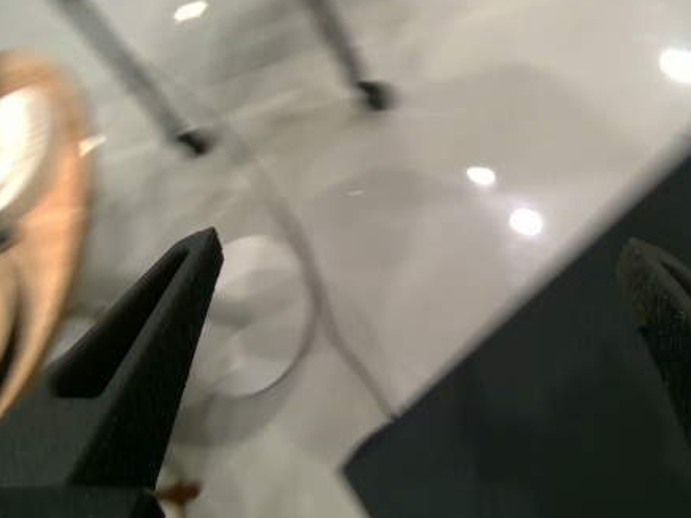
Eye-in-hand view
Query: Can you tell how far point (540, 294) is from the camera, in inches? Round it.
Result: Point (540, 294) sits about 14 in away.
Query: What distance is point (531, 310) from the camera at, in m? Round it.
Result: 0.36 m or so.
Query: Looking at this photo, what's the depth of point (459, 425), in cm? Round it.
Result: About 37 cm.
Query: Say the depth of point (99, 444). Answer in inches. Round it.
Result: Point (99, 444) sits about 3 in away.
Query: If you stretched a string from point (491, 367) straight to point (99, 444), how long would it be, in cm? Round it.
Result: My estimate is 33 cm.
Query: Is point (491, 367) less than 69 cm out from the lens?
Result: Yep.
